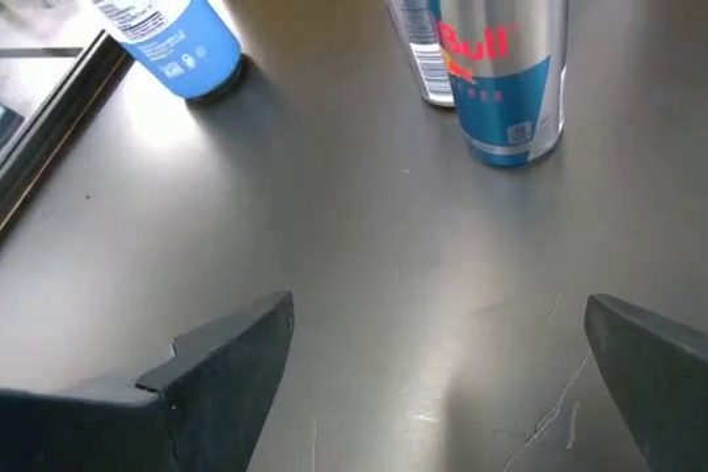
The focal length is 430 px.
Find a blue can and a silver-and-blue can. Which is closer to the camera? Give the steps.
Blue can: at (173, 46), depth ≈ 28.2 cm
Silver-and-blue can: at (510, 71), depth ≈ 16.5 cm
Comparison: 16.5 < 28.2
Closer: silver-and-blue can
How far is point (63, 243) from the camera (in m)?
0.304
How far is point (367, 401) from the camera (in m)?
0.195
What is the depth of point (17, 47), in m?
2.398
